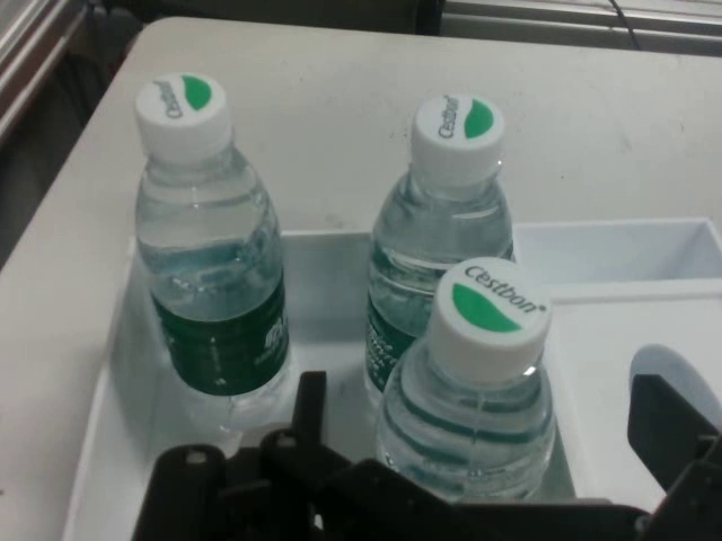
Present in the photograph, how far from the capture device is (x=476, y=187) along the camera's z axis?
0.242m

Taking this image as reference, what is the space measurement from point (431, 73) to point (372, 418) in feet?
1.073

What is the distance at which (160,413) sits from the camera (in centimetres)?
36.8

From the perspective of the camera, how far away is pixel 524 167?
1.643ft

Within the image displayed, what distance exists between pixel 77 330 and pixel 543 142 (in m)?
0.351

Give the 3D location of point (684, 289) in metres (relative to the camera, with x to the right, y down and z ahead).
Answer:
(0.152, 0.009, 0.326)

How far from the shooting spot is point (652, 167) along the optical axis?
0.500m

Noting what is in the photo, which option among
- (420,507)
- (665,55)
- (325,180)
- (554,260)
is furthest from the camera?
(665,55)

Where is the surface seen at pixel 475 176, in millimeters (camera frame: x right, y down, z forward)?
(39, -32, 236)

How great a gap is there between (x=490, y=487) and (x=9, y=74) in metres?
0.639

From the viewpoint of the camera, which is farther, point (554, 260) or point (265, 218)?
point (554, 260)

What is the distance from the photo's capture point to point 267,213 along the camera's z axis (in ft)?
0.925

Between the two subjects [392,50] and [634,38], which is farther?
[634,38]

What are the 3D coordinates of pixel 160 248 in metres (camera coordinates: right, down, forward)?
(-0.079, -0.008, 0.268)

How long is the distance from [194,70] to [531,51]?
0.290m

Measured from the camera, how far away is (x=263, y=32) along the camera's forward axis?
0.616m

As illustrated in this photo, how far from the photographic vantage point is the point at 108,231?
1.502ft

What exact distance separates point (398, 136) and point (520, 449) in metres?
0.348

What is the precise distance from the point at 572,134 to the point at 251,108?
9.88 inches

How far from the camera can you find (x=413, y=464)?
221 millimetres

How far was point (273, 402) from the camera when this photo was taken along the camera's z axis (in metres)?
0.366

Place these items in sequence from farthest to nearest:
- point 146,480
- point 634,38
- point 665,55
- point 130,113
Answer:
point 634,38 > point 665,55 > point 130,113 > point 146,480
